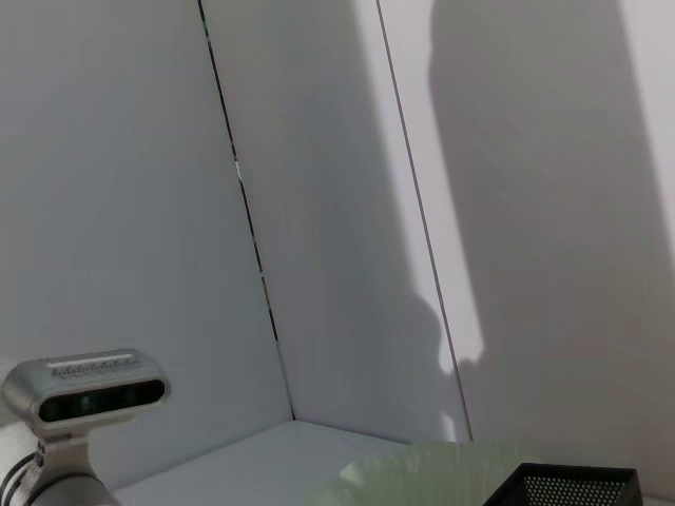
The depth of the point at <54, 312> is 34.7 in.
Seen from the camera, the point at <121, 272> lies further off than the point at <490, 374> by about 10.1 in.
When the point at <386, 245> and the point at <169, 74> are compared by camera distance, the farther is the point at <169, 74>.
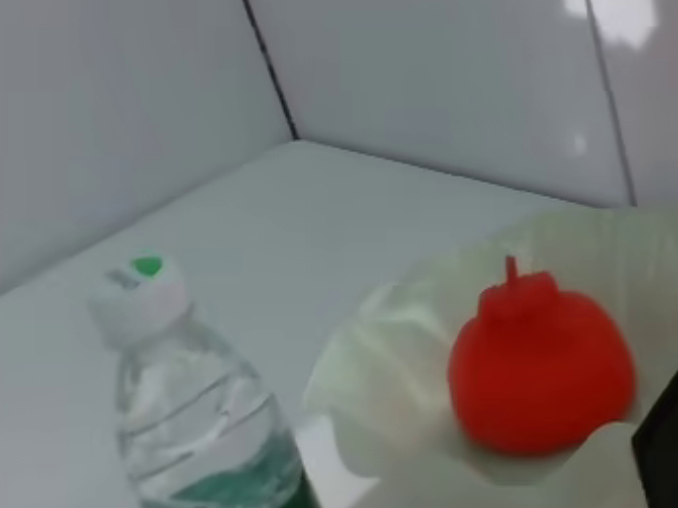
The depth of the point at <385, 326> is 24.5 in.
Seen from the camera, the point at <490, 9> lies further off than the point at <612, 450> by about 11.3 in.
When the point at <130, 369> and the point at <403, 268> are compared by camera distance, the farther is the point at <403, 268>.
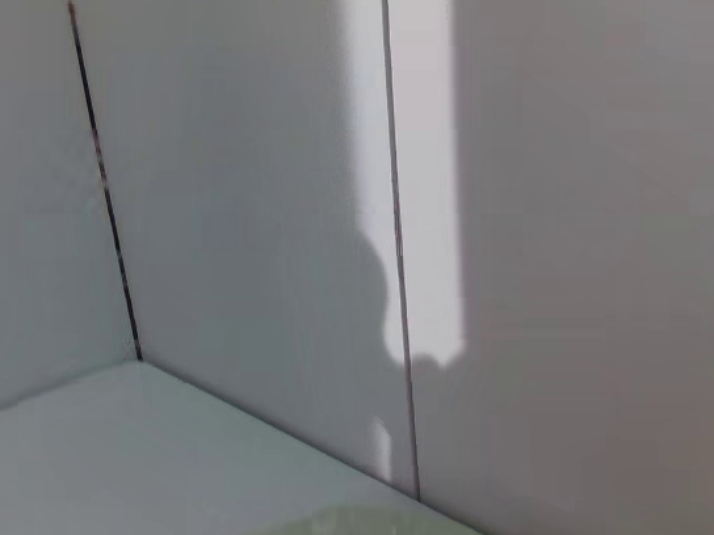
The depth of the point at <41, 412> is 30.1 in.
When the point at <307, 401> and the point at <702, 384> are compared by camera distance, the farther is the point at <307, 401>.
